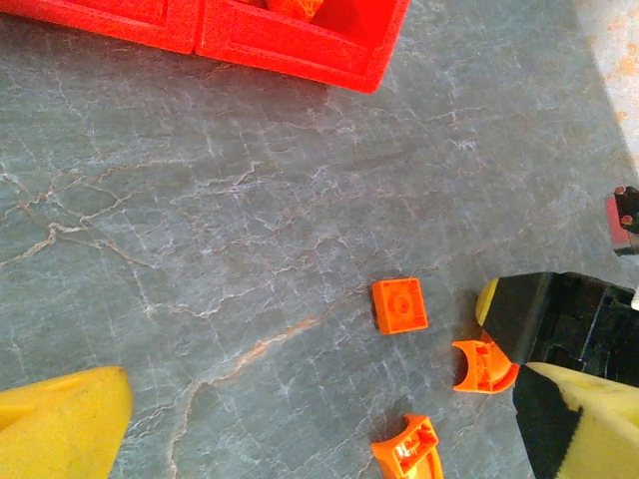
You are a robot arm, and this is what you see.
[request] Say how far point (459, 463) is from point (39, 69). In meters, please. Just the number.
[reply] 0.320
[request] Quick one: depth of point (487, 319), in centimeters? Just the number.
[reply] 26.2
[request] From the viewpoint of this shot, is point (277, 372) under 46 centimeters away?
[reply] yes
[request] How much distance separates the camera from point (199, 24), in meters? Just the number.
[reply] 0.192
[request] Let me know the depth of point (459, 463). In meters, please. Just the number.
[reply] 0.244
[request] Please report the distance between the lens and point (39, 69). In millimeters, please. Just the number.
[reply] 186
